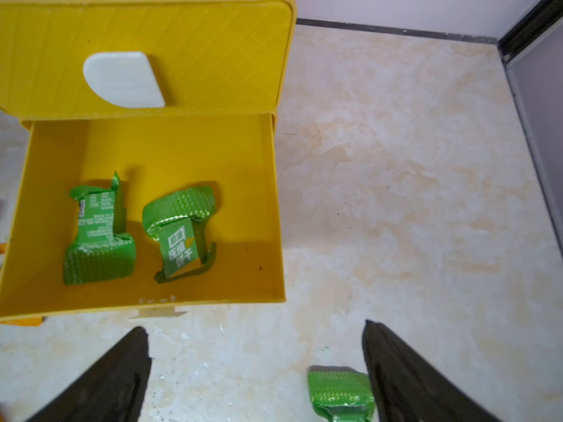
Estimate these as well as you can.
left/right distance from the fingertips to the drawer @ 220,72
left by 2.4 cm

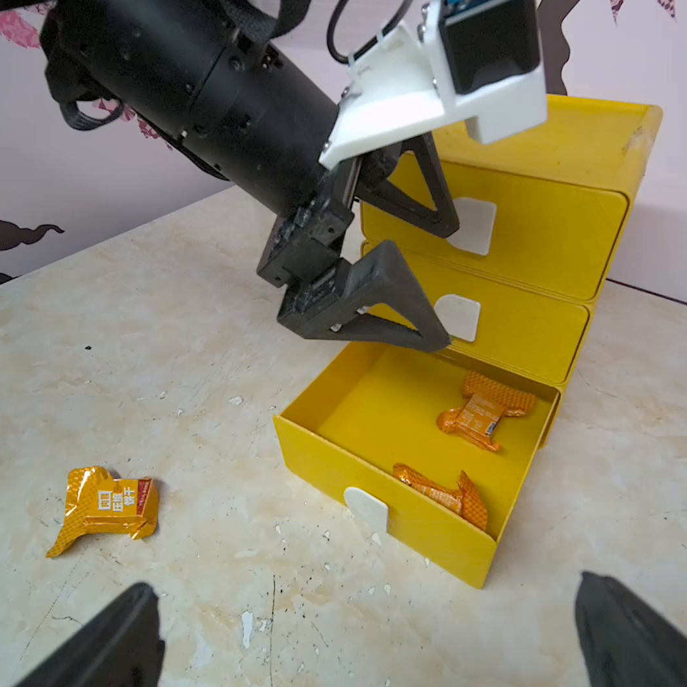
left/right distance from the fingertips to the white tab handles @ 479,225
right by 7.2 cm

